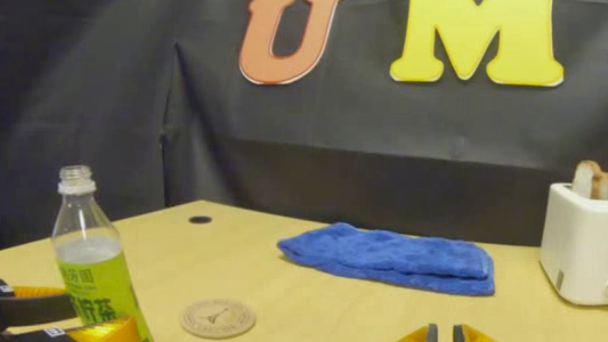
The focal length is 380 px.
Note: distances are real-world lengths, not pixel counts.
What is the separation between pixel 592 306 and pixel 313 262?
430 mm

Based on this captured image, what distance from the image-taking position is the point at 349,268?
0.55 meters

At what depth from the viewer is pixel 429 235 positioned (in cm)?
68.8

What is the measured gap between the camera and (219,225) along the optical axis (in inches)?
31.59

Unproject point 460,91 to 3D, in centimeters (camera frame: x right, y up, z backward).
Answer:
(28.9, 17.5, -62.6)

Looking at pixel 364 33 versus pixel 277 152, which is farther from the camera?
pixel 277 152

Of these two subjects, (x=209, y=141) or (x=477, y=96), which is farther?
(x=209, y=141)

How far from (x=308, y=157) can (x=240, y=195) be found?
0.856 feet

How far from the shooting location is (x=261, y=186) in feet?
3.02

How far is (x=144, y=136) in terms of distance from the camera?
40.36 inches

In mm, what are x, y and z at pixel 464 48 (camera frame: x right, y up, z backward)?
(294, 276, -616)

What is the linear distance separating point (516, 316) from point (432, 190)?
35.0 cm

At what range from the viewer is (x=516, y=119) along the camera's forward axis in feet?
1.85

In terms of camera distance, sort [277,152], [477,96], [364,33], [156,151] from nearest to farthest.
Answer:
[477,96]
[364,33]
[277,152]
[156,151]

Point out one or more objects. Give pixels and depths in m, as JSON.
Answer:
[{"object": "coaster", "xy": [216, 317], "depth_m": 0.407}]

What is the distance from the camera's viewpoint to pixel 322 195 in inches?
32.18

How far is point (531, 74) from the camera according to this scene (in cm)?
54.1

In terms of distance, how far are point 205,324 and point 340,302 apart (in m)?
0.18
